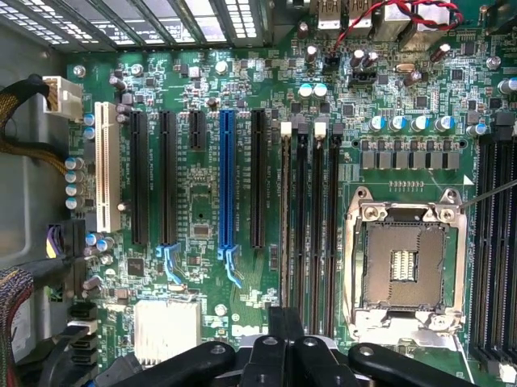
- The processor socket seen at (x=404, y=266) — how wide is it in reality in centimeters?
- 7.8 centimetres.
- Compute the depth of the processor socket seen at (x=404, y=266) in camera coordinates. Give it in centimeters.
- 20.9 centimetres.
